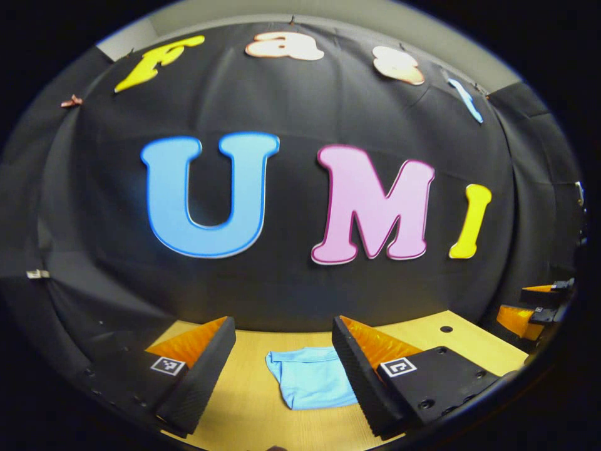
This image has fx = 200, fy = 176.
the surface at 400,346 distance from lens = 7.7 cm
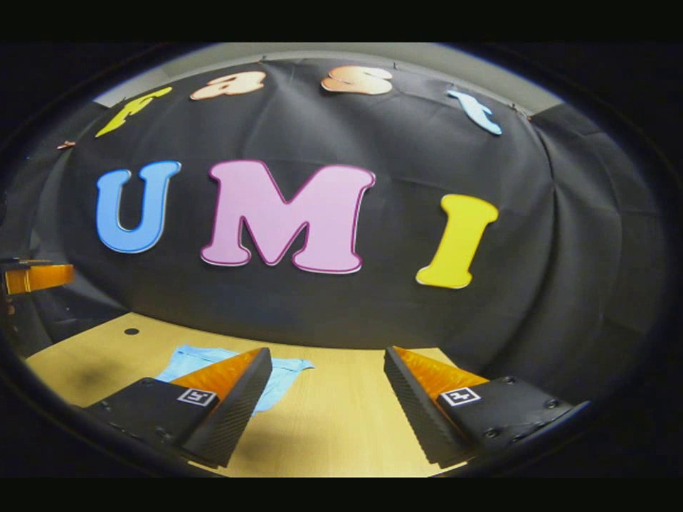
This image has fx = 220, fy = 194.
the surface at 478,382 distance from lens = 7.2 cm
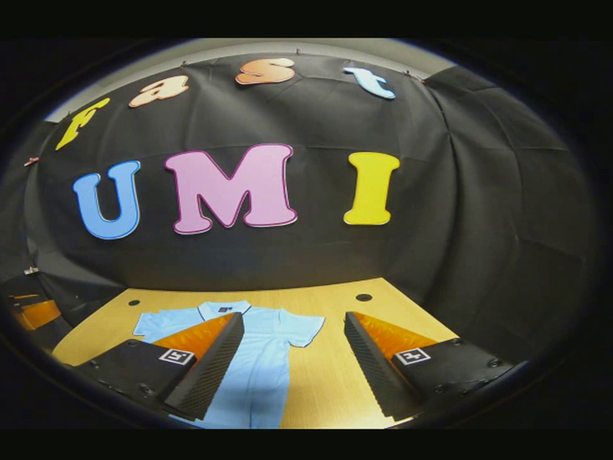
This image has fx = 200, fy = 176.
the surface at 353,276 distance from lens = 72.6 cm
